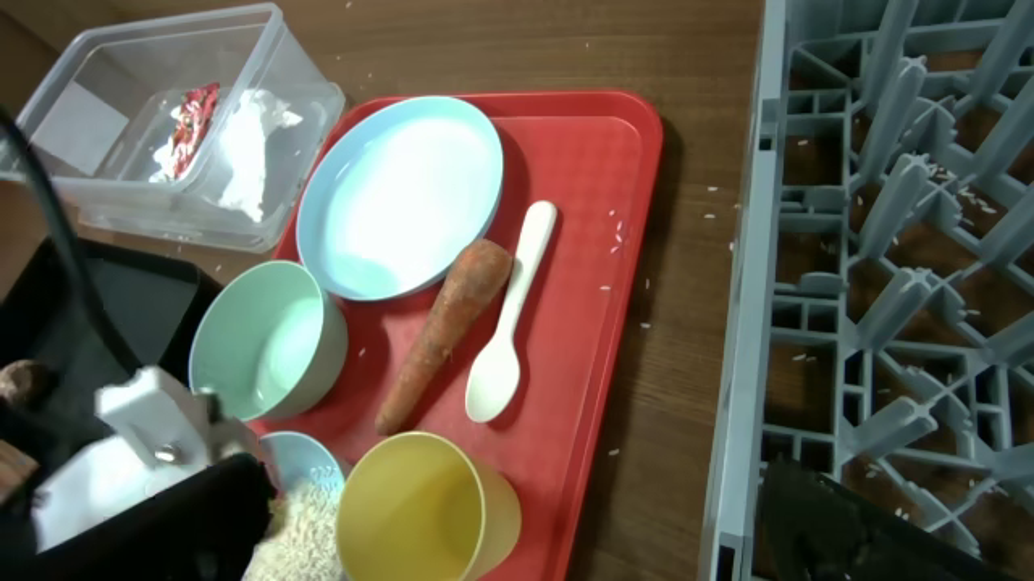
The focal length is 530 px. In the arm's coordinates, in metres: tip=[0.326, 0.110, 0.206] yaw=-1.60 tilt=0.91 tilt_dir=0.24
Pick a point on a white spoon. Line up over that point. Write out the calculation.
White spoon: at (503, 338)
Going straight down, the gripper lands at: (641, 516)
Gap right in the picture ~ -0.076 m
Gap up in the picture ~ 0.105 m
Picture right, in the arm's axes = (cos(yaw), sin(yaw)) = (cos(-1.60), sin(-1.60)) = (-0.029, -1.000)
Picture up, in the arm's axes = (-sin(yaw), cos(yaw)) = (1.000, -0.029)
Move = gap right * picture right + gap up * picture up = -0.076 * (-0.029, -1.000) + 0.105 * (1.000, -0.029) = (0.107, 0.073) m
New position = tip + move = (0.326, 0.110) + (0.107, 0.073) = (0.433, 0.183) m
Distance to move = sqrt(0.107**2 + 0.073**2) = 0.130 m
Lined up before moving (within 0.02 m)? 0.130 >= 0.02, so no
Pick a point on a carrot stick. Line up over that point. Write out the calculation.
Carrot stick: at (445, 330)
Going straight down, the gripper lands at: (641, 516)
Gap right in the picture ~ -0.110 m
Gap up in the picture ~ 0.109 m
Picture right, in the arm's axes = (cos(yaw), sin(yaw)) = (cos(-1.60), sin(-1.60)) = (-0.029, -1.000)
Picture up, in the arm's axes = (-sin(yaw), cos(yaw)) = (1.000, -0.029)
Move = gap right * picture right + gap up * picture up = -0.110 * (-0.029, -1.000) + 0.109 * (1.000, -0.029) = (0.112, 0.107) m
New position = tip + move = (0.326, 0.110) + (0.112, 0.107) = (0.438, 0.217) m
Distance to move = sqrt(0.112**2 + 0.107**2) = 0.155 m
Lined up before moving (within 0.02 m)? 0.155 >= 0.02, so no
